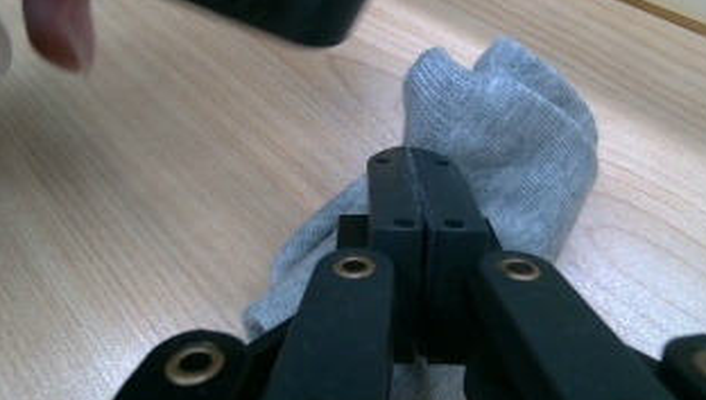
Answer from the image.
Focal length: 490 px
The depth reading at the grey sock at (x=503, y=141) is 9.4 centimeters.
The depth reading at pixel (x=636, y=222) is 12.1 centimeters.
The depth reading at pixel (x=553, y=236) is 9.8 centimeters.
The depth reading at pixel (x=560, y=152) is 9.6 centimeters.
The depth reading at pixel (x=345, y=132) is 14.8 centimeters.
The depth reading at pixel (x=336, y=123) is 15.0 centimeters.
